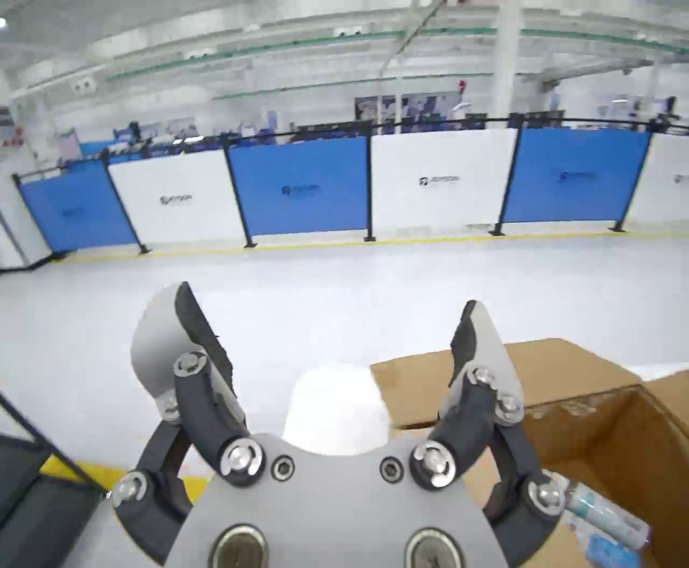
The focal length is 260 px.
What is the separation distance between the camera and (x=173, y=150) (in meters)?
2.667

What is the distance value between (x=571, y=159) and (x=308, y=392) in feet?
11.464

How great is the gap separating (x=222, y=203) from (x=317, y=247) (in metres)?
1.153

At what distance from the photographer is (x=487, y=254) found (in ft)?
8.208

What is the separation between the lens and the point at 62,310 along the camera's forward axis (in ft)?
6.685

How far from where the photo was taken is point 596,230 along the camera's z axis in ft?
9.386

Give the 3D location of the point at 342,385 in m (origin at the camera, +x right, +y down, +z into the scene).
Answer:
(0.015, 0.181, 0.489)

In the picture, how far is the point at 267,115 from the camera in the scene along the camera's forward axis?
5.678m

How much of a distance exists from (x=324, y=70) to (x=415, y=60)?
77.36 inches

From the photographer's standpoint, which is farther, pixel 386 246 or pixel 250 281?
pixel 386 246

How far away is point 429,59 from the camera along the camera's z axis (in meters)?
5.207

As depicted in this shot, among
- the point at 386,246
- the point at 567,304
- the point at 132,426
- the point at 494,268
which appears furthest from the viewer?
the point at 386,246

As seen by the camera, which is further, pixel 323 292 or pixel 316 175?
pixel 316 175

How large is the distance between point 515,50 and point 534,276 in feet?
7.452

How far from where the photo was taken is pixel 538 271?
2.154m

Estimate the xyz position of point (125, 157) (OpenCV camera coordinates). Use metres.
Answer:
(-2.234, -1.424, 2.614)

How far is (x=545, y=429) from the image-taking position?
29.6 cm

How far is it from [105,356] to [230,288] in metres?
0.962

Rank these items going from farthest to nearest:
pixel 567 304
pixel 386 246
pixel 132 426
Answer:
pixel 386 246 → pixel 567 304 → pixel 132 426

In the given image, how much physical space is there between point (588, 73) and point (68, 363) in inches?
363.94

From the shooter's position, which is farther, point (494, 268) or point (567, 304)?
point (494, 268)

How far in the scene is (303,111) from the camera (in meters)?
5.674

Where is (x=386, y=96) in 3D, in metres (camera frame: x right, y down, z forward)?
(1.142, -4.317, 5.556)
